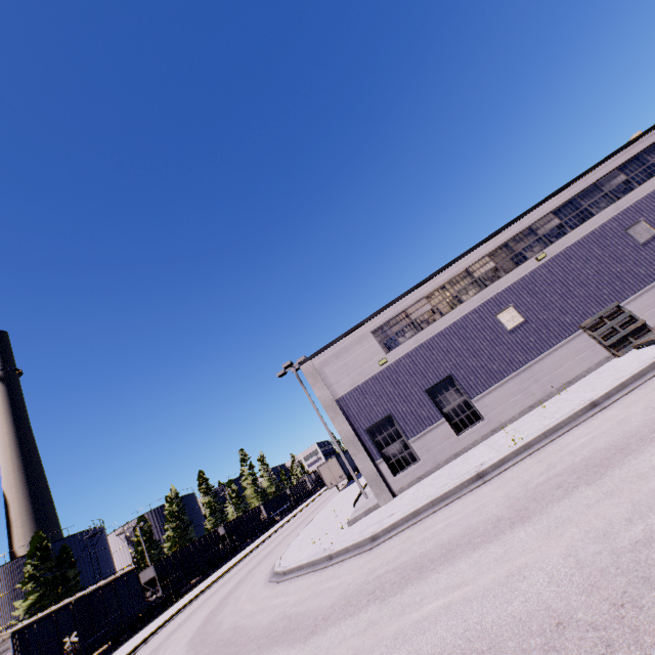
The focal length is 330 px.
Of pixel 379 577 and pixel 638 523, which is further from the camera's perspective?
pixel 379 577

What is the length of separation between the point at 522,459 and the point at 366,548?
585 cm

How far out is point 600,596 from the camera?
12.5 feet

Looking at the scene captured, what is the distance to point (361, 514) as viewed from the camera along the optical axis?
1520 centimetres

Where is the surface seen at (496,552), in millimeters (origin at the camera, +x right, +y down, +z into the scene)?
(3125, 4145, 6043)

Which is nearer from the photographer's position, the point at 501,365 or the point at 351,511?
the point at 501,365

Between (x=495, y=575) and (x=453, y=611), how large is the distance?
0.90 m

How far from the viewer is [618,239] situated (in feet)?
51.7

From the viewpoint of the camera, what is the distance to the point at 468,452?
47.7 feet

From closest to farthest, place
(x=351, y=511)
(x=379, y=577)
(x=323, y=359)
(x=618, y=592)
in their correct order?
(x=618, y=592), (x=379, y=577), (x=323, y=359), (x=351, y=511)

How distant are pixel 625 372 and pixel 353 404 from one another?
35.0 feet

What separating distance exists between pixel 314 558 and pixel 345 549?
6.94ft

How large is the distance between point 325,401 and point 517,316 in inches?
405

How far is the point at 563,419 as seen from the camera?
34.2 ft

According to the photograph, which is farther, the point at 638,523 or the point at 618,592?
the point at 638,523

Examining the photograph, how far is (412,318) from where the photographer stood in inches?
677

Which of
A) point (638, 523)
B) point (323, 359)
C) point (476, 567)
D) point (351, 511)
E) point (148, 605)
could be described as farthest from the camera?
point (148, 605)

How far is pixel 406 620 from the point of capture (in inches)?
226

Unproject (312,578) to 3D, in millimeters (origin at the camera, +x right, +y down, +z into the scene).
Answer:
(-539, 9128, 11898)

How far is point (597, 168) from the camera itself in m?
16.9

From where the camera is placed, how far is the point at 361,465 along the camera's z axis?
51.1 feet

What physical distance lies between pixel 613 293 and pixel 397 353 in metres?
10.2

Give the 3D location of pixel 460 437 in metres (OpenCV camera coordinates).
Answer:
(6.11, 5.07, 15.09)
